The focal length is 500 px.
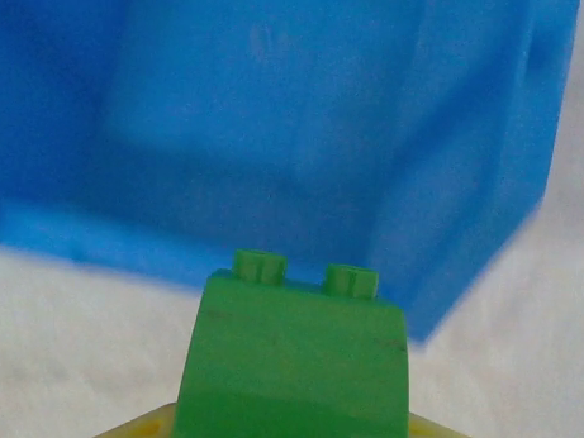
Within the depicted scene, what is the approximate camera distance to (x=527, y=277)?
0.213 m

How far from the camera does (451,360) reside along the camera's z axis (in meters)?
0.207

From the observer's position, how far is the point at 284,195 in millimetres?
211

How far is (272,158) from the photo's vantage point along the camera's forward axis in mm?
213

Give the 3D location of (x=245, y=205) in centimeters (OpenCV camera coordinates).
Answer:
(-2.0, -0.5, 21.0)

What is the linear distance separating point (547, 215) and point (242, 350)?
187 millimetres

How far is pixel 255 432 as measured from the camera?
2.62 inches

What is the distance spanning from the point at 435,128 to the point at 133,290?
13.5 centimetres

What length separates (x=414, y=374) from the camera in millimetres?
205

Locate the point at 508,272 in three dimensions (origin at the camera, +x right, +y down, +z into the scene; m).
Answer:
(0.092, 0.023, 0.213)

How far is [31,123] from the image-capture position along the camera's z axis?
162 mm

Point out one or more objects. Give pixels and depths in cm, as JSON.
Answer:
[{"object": "curved green lego", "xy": [290, 413], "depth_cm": 6.8}]

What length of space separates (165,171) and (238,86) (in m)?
0.048

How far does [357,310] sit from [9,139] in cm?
13.0

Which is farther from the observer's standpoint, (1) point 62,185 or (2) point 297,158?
(2) point 297,158

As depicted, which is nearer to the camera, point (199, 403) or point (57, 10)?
point (199, 403)

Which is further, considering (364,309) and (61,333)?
(61,333)

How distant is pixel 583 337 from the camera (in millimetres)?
210
